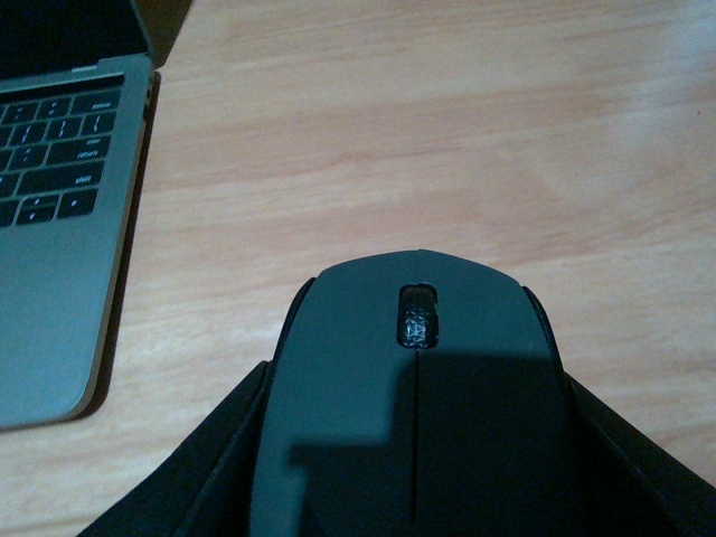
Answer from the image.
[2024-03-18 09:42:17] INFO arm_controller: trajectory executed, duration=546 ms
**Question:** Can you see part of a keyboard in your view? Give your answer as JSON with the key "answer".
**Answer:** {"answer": "yes"}

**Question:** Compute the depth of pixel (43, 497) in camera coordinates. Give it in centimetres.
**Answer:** The depth is 14.8cm.

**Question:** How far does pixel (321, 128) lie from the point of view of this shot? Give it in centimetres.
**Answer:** Around 22.5cm.

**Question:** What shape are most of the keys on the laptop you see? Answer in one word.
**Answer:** Rectangular

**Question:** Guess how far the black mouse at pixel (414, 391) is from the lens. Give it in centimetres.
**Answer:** The black mouse at pixel (414, 391) sits about 8.0cm away.

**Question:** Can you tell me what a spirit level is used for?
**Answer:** A spirit level is used to check whether a surface is perfectly horizontal or vertical.

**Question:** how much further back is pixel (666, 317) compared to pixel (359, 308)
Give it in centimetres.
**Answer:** by 6.4cm

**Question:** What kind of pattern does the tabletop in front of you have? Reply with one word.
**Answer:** Woodgrain

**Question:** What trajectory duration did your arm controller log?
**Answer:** The logged trajectory duration was 546 ms.

